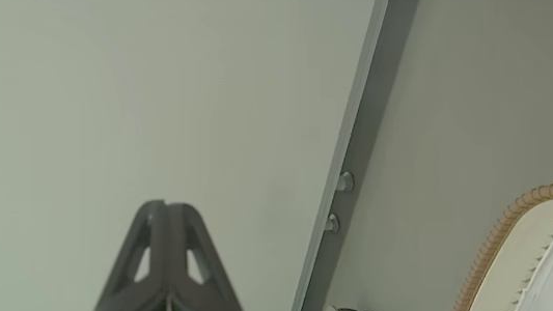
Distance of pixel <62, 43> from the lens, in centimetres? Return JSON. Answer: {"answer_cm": 62.9}
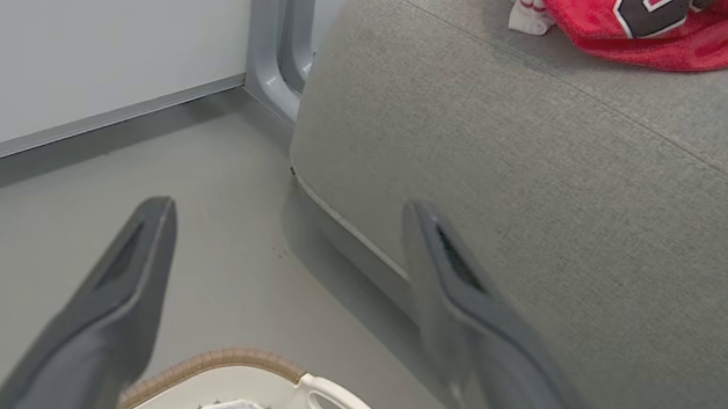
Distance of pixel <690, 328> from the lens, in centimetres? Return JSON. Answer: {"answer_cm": 37.1}
